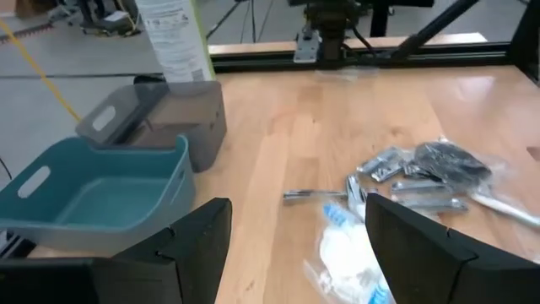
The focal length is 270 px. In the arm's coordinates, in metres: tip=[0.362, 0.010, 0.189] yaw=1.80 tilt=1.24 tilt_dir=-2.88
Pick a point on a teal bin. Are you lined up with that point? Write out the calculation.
Teal bin: at (93, 198)
Where the gripper would land if lowered straight down: below the picture
Gap right in the picture ≈ -0.285 m
Gap up in the picture ≈ 0.187 m
Picture right, in the arm's axes = (cos(yaw), sin(yaw)) = (cos(1.80), sin(1.80)) = (-0.227, 0.974)
Picture up, in the arm's axes = (-sin(yaw), cos(yaw)) = (-0.974, -0.227)
Move = gap right * picture right + gap up * picture up = -0.285 * (-0.227, 0.974) + 0.187 * (-0.974, -0.227) = (-0.117, -0.320) m
Target = tip + move = (0.362, 0.010) + (-0.117, -0.320) = (0.245, -0.310) m
Distance to move = sqrt((-0.117)^2 + (-0.320)^2) = 0.341 m
Lined up (within 0.02 m)? 0.341 >= 0.02, so no
